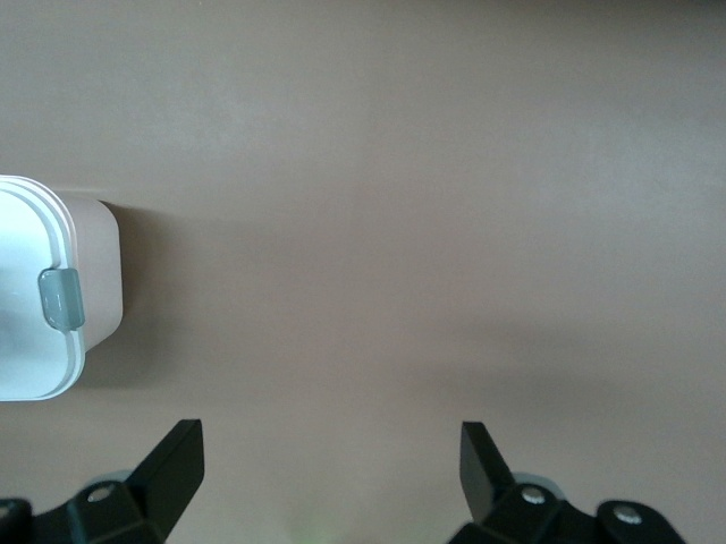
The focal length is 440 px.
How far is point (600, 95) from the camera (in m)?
0.554
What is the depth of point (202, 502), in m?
0.665
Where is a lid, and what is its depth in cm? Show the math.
Location: (41, 306)
Opposite edges: (42, 186), (42, 398)
Apparent span = 398 - 186 = 212 px
Real span ≈ 22.6 cm
Distance from the camera = focal length · real span / apparent span = 440 · 22.6 / 212 = 46.9 cm
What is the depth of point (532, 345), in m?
0.613
